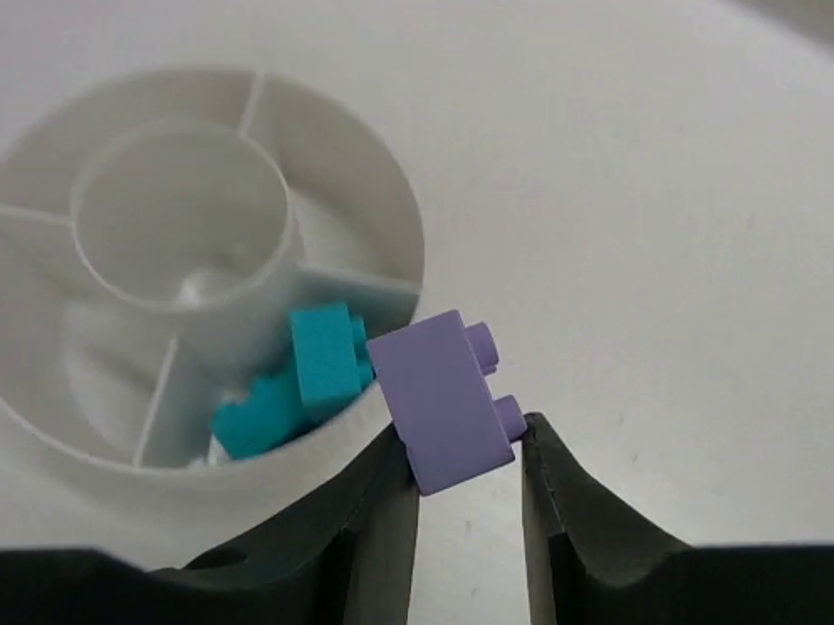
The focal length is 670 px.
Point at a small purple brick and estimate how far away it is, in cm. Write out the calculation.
Position in the image: (433, 363)
Endpoints: (421, 321), (479, 473)
Size in pixels = sqrt((479 - 421)^2 + (473 - 321)^2) = 163 px
Physical size ≈ 3.1 cm
Distance from the camera = focal length * physical size / size in pixels = 670 * 3.1 / 163 = 12.7 cm
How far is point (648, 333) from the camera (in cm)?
33.9
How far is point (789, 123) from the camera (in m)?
0.399
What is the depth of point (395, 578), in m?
0.106
